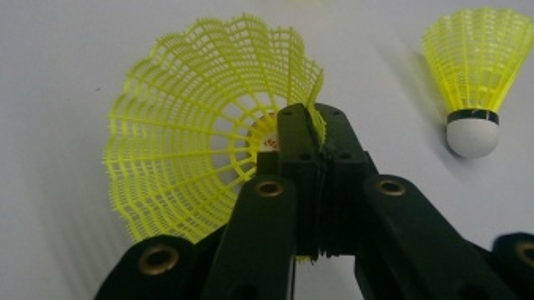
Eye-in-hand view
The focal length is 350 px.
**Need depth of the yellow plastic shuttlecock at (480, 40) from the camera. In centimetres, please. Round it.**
19

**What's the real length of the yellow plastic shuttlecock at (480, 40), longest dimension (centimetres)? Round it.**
7

